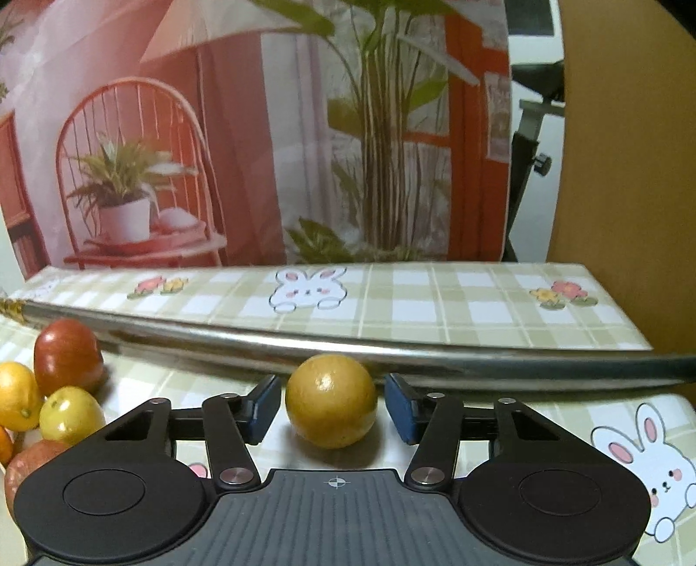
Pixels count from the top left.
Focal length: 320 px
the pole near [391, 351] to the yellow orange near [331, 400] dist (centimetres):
5.6
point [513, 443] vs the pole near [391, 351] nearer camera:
point [513, 443]
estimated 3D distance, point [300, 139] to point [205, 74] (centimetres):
20.1
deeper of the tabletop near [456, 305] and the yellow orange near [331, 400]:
tabletop
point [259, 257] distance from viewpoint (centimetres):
58.1
